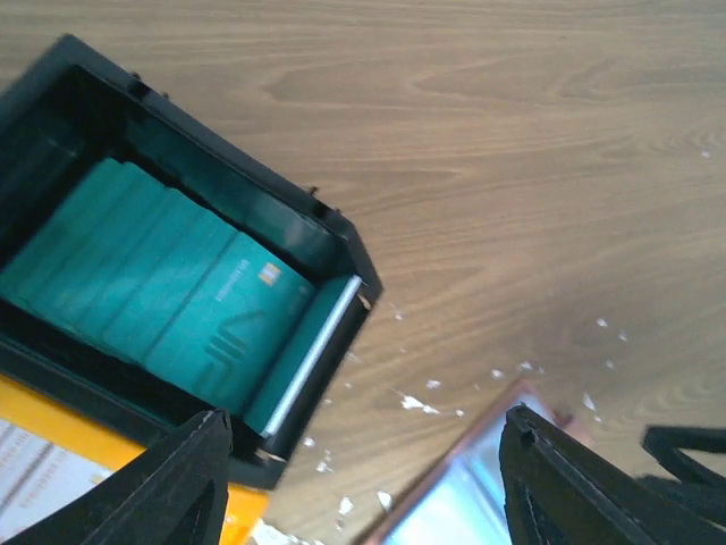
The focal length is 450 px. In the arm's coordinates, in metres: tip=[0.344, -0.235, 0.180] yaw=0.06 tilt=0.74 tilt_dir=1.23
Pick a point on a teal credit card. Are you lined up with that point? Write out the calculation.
Teal credit card: pixel (216, 351)
Going straight down, the gripper lands at: (280, 407)
Offset right in the picture ≈ -0.028 m
Offset up in the picture ≈ 0.027 m
Picture right, in the arm's axes = (cos(yaw), sin(yaw)) = (cos(0.06), sin(0.06)) = (0.998, 0.060)
Picture up, in the arm's axes = (-sin(yaw), cos(yaw)) = (-0.060, 0.998)
Move = offset right × picture right + offset up × picture up = -0.028 × (0.998, 0.060) + 0.027 × (-0.060, 0.998) = (-0.030, 0.025) m
New position = tip + move = (0.344, -0.235) + (-0.030, 0.025) = (0.314, -0.210) m
Distance to move = √((-0.030)² + 0.025²) = 0.039 m
Lined up (within 0.02 m)? 0.039 ≥ 0.02, so no
